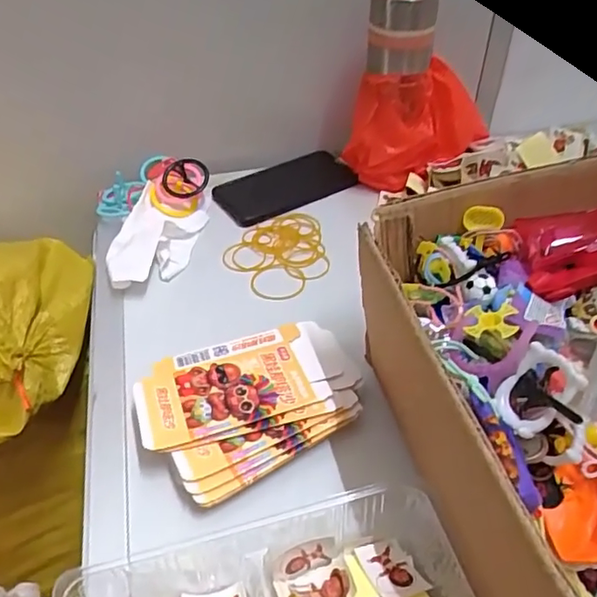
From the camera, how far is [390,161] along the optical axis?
0.604 meters

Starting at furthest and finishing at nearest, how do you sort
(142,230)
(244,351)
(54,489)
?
(54,489)
(142,230)
(244,351)

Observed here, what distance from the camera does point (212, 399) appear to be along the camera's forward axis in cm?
39.6

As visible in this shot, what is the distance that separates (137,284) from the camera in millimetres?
526

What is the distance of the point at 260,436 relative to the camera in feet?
1.244

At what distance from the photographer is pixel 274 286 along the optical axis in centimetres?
53.1

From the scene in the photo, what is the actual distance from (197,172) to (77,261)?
16.3 centimetres

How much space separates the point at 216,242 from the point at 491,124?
0.409 metres

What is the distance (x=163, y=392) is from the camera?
0.401 metres

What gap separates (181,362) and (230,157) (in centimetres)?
35.8

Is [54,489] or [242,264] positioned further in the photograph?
[54,489]

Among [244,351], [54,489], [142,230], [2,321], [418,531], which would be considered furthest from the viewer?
[54,489]

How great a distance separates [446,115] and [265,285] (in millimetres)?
285

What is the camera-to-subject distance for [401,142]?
1.941 ft

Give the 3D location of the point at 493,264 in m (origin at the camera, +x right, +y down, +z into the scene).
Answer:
(0.126, -0.022, 0.363)

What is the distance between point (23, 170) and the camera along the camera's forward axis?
70.2 cm

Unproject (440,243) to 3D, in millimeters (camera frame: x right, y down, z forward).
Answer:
(93, -36, 370)

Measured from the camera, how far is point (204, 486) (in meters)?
0.358

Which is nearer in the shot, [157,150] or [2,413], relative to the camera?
[2,413]

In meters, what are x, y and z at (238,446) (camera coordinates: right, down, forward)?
(-0.040, 0.098, 0.376)

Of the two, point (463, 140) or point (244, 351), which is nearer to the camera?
point (244, 351)

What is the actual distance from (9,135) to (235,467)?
1.579 feet

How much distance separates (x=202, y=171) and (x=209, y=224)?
0.076 metres
